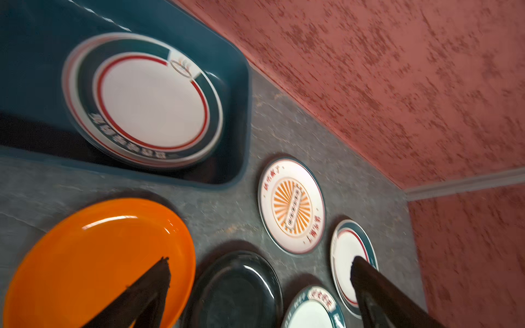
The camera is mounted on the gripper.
L/R of the matching teal-rimmed plate at (143, 100) w.r.t. gripper: Left
lateral move to align with the black plate at (236, 297): Left 3 cm
fingers to the black plate at (236, 297) forward along the gripper's pointing direction: 9 cm
gripper advance needed to reach the matching teal-rimmed plate at (143, 100): 21 cm
